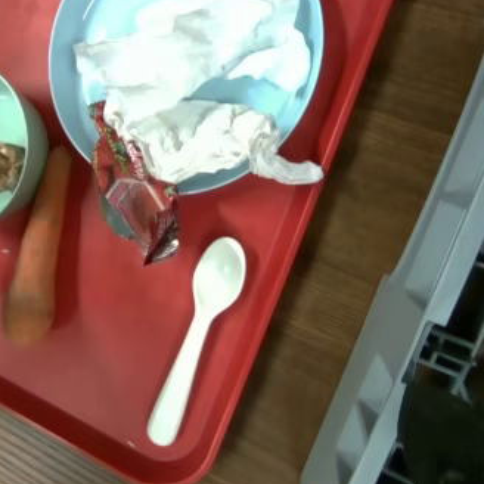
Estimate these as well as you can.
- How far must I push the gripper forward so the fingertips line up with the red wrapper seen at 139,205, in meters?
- ~0.211 meters
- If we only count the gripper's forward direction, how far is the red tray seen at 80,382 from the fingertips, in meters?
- ~0.211 meters
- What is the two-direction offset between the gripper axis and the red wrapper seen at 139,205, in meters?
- left: 0.022 meters and down: 0.044 meters
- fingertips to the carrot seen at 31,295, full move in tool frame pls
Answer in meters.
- left: 0.100 meters, down: 0.114 meters and forward: 0.214 meters
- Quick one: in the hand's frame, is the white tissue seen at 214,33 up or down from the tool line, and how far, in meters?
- up: 0.058 meters
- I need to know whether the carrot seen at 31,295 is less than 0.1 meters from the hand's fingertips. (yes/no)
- no
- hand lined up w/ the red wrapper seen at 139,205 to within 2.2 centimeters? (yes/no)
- no
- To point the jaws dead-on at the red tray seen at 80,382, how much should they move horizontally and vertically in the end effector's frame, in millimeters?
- left: 72 millimeters and down: 190 millimeters
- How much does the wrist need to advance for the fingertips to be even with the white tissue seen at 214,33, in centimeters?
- ~23.0 centimeters
